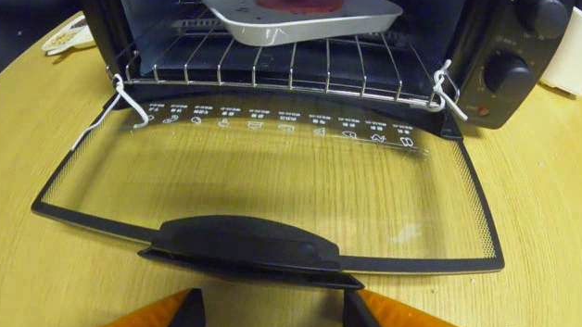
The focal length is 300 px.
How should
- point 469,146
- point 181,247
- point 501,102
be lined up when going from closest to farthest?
1. point 181,247
2. point 501,102
3. point 469,146

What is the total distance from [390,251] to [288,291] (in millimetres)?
65

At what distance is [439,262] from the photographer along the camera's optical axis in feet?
0.434

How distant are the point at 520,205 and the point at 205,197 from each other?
0.240m

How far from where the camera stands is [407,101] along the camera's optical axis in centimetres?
18.7

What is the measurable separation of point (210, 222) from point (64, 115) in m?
0.250

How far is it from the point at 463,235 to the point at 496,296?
5.5cm

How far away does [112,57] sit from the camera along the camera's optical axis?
0.184 meters

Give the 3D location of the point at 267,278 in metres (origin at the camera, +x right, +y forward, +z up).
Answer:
(-0.012, 0.148, -0.069)

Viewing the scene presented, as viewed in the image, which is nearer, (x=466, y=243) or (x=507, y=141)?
(x=466, y=243)

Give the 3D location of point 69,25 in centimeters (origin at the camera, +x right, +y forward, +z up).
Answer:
(-40.5, 39.3, 30.1)

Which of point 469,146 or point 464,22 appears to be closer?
point 464,22

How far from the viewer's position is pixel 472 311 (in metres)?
0.139

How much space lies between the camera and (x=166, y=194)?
0.190 meters

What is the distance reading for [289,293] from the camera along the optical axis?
0.152m

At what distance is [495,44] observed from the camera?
15.1 cm

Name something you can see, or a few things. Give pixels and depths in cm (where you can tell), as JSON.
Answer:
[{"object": "wooden table", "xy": [564, 216]}, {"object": "white square dish", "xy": [297, 10], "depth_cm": 19.4}, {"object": "white block", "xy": [575, 52]}, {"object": "black toaster oven", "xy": [513, 40], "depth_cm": 14.4}, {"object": "wire rack", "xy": [277, 69]}, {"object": "black handle", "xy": [249, 248], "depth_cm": 13.1}]

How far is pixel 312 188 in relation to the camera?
0.646 ft
